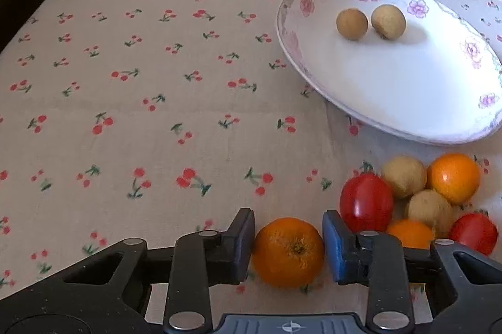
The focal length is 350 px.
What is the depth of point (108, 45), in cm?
22.9
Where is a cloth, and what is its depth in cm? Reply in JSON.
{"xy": [146, 106], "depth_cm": 20.4}
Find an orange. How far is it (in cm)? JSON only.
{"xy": [288, 248], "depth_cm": 13.5}
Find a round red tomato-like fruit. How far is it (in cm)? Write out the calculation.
Position in the image: (365, 204)
Edges: (339, 202), (393, 202)
Size in the image = 393 − 339 = 54 px
Real size ≈ 2.8 cm
Distance from the camera = focal length × real size ÷ size in the image = 350 × 2.8 ÷ 54 = 18.1 cm
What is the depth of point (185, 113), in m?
0.21
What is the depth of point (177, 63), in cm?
23.1
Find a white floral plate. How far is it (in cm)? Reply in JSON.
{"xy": [431, 85], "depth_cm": 25.6}
